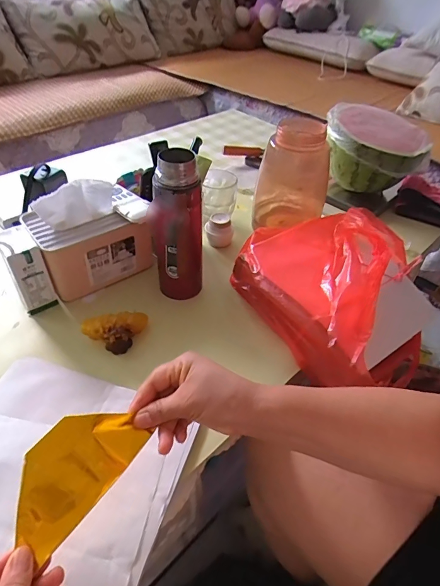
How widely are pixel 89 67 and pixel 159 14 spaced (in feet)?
1.524

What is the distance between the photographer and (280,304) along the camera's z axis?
495mm

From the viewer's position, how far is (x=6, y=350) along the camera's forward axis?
19.45 inches

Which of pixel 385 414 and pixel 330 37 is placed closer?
pixel 385 414

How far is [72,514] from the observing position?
1.029 feet

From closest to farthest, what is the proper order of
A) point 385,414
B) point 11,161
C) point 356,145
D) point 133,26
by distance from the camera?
point 385,414 → point 356,145 → point 11,161 → point 133,26

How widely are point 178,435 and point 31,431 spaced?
6.76 inches

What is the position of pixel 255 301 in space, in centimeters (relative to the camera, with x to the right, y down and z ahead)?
(5.2, 1.2, 54.3)

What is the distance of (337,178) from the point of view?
0.772 m

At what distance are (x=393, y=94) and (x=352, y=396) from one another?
177.9cm

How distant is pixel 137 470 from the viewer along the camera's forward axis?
0.377m

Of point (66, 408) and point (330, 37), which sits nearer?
point (66, 408)

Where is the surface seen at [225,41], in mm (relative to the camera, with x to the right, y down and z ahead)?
(32, -1327, 1957)

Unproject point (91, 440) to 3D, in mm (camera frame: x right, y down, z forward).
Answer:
(-115, 131, 331)

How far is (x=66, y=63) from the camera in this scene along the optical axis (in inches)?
61.31

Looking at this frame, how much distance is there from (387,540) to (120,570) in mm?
273

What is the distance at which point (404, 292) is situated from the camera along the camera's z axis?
0.868 meters

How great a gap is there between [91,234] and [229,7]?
6.686ft

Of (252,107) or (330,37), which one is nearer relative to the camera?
(252,107)

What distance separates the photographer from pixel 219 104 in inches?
59.57

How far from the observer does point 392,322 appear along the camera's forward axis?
914 millimetres

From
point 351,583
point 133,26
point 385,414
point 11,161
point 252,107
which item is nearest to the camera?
point 385,414

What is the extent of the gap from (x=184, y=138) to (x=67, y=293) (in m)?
0.606
